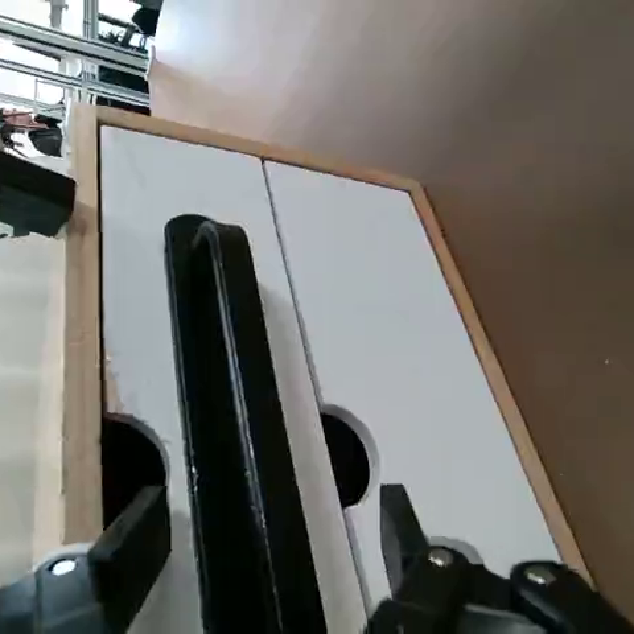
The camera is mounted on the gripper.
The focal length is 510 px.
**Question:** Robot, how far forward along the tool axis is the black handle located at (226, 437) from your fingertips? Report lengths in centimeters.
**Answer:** About 1.4 centimeters

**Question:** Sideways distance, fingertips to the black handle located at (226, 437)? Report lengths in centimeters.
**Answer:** 1.7 centimeters to the left

